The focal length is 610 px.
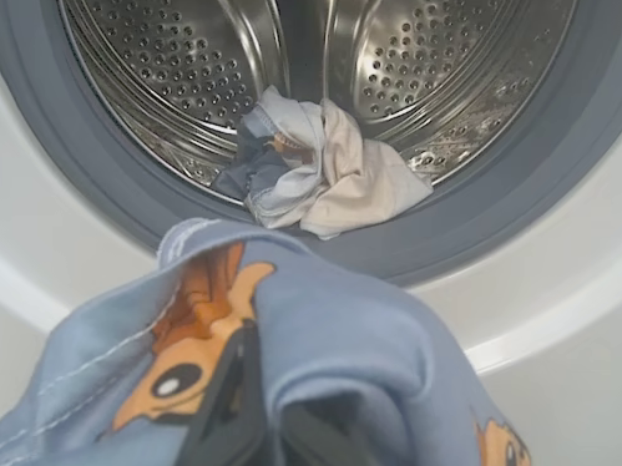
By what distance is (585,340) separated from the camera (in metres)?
0.394

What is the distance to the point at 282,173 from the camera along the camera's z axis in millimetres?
407

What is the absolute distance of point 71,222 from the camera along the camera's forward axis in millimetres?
333

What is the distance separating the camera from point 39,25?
0.272m

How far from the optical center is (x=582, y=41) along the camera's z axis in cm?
32.4

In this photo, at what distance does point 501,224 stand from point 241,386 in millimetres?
298

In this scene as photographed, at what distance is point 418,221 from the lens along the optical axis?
1.257 ft

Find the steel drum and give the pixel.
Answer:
[440,10]

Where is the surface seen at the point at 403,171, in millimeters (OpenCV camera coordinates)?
(63, -41, 416)

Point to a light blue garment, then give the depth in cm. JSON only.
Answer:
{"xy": [355, 333], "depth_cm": 9.3}

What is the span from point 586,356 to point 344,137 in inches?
8.32

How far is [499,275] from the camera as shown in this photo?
38.3 centimetres

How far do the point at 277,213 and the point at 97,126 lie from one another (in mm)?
130

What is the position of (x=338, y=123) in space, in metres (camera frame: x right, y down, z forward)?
(0.019, -0.071, 0.405)

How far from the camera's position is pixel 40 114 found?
0.968 ft
